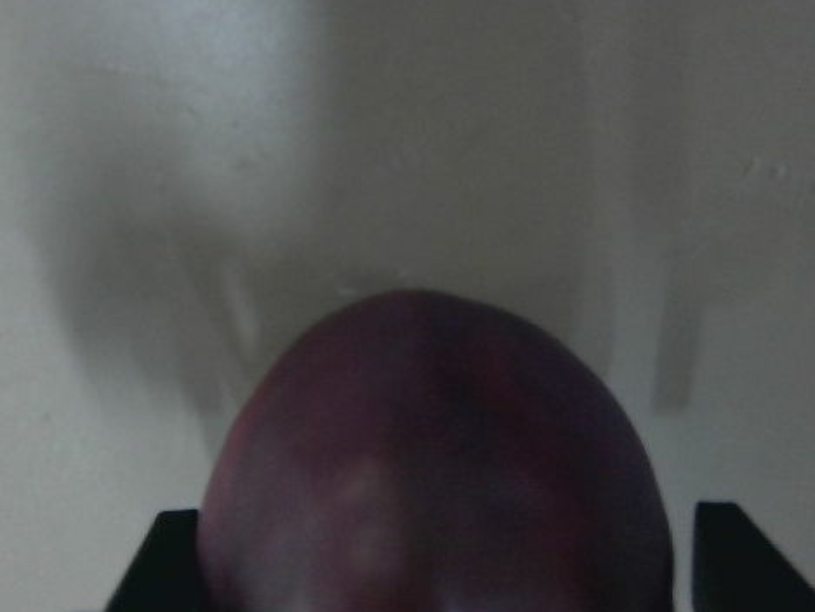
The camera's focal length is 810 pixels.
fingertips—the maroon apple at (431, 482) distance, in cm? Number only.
5
